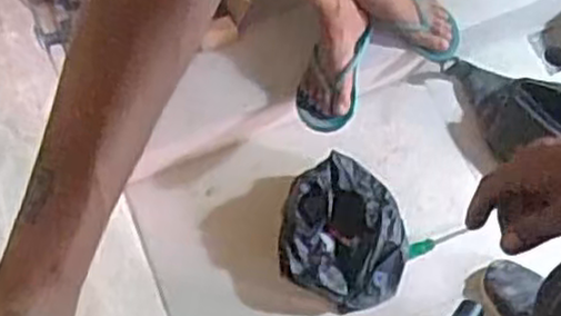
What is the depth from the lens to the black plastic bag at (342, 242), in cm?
146.4
